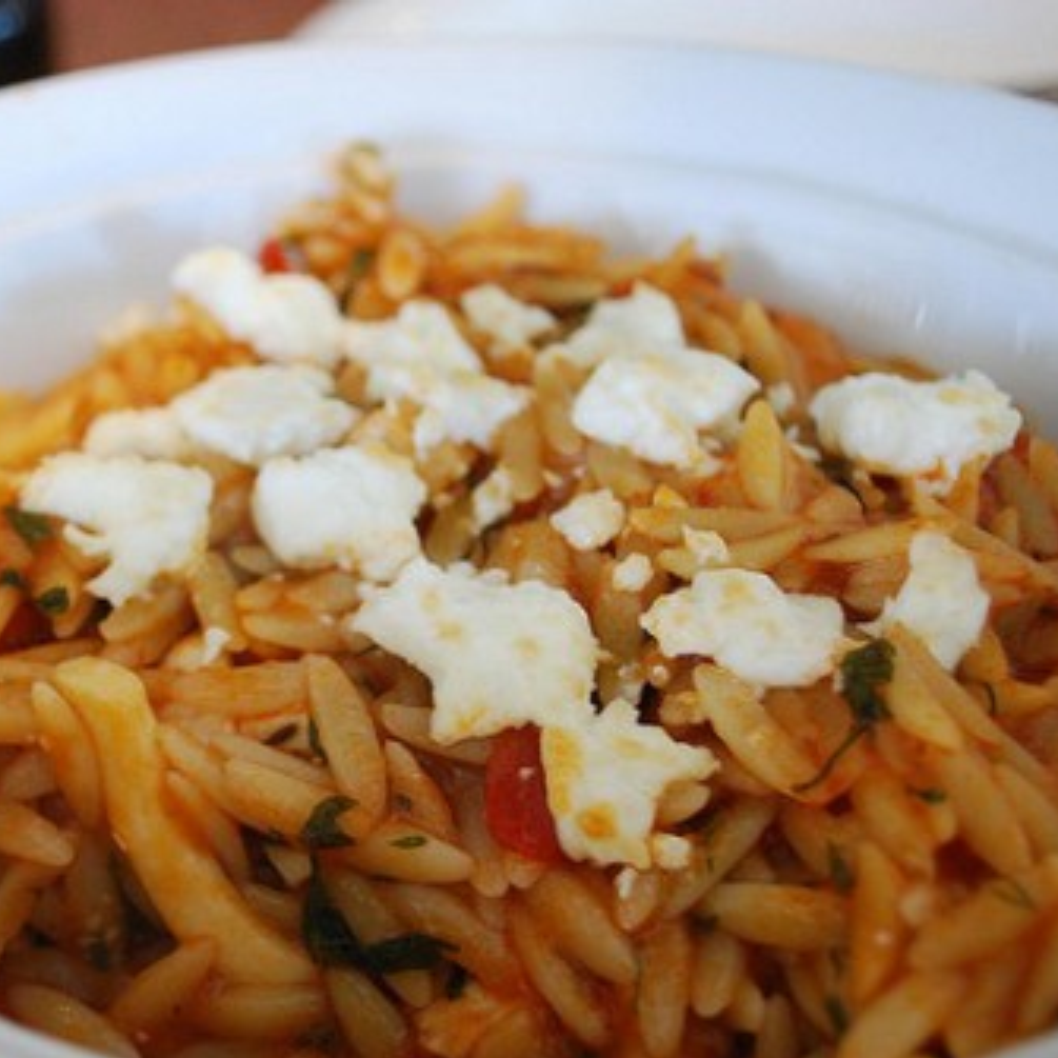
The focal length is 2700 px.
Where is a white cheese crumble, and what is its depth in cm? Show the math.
Location: (232, 418)
Edge pixels: (83, 440), (352, 405)
Span in pixels = sqrt((352 - 83)^2 + (440 - 405)^2) = 271 px
Physical span ≈ 2.7 cm
Depth = focal length * physical span / span in pixels = 2700 * 2.7 / 271 = 26.9 cm
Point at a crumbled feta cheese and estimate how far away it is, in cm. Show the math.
Location: (484, 645)
Edge pixels: (364, 598), (592, 686)
Span in pixels = sqrt((592 - 364)^2 + (686 - 598)^2) = 244 px
Physical span ≈ 2.1 cm
Depth = focal length * physical span / span in pixels = 2700 * 2.1 / 244 = 23.2 cm
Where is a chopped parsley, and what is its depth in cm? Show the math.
Location: (358, 952)
Edge pixels: (304, 917), (434, 964)
Span in pixels = sqrt((434 - 304)^2 + (964 - 917)^2) = 138 px
Physical span ≈ 1.2 cm
Depth = focal length * physical span / span in pixels = 2700 * 1.2 / 138 = 23.5 cm
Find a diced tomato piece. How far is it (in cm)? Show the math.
Location: (519, 797)
Edge pixels: (506, 731), (532, 857)
Span in pixels = sqrt((532 - 506)^2 + (857 - 731)^2) = 129 px
Physical span ≈ 1.1 cm
Depth = focal length * physical span / span in pixels = 2700 * 1.1 / 129 = 23.0 cm
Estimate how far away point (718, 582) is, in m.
0.235
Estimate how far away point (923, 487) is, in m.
0.253
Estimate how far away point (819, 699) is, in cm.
22.9
